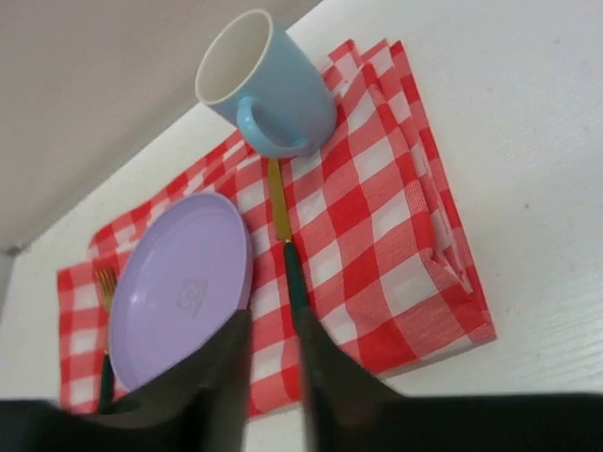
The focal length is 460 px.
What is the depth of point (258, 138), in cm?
32.1
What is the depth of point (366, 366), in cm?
28.5
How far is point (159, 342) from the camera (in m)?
0.444
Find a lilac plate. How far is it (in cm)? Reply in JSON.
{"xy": [186, 279], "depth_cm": 45.1}
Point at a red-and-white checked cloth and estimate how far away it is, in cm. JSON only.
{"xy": [396, 296], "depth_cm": 27.4}
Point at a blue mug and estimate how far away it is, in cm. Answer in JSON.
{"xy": [256, 80], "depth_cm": 32.2}
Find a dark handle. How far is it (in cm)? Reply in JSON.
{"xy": [297, 290], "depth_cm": 34.3}
